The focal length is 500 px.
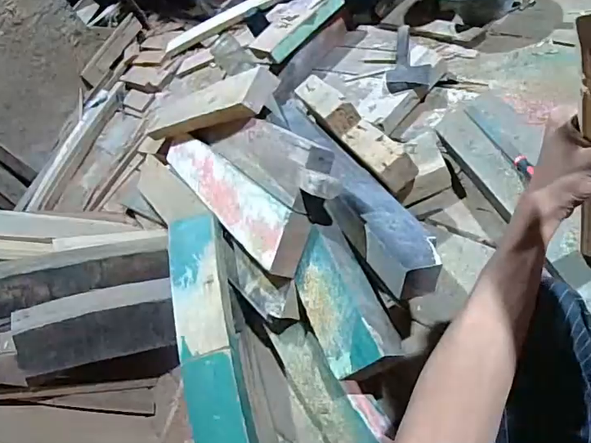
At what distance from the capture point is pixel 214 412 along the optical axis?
784mm

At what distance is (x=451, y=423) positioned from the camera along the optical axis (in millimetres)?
327

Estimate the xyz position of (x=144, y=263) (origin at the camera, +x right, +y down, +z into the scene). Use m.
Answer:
(-0.334, 0.081, 1.061)

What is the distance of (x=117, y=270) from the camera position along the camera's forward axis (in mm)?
1051

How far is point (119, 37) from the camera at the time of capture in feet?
7.614

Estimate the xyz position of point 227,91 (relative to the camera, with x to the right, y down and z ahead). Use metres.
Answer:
(-0.164, -0.281, 1.087)

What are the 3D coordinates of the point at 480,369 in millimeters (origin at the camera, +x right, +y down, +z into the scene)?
(133, 110, 342)

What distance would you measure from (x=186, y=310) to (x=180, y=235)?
15.6 cm

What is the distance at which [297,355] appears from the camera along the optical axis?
34.12 inches

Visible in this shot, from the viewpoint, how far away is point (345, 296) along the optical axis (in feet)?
2.333

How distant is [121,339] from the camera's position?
922mm

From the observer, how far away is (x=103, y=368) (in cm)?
104.4

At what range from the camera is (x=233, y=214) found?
3.194 ft
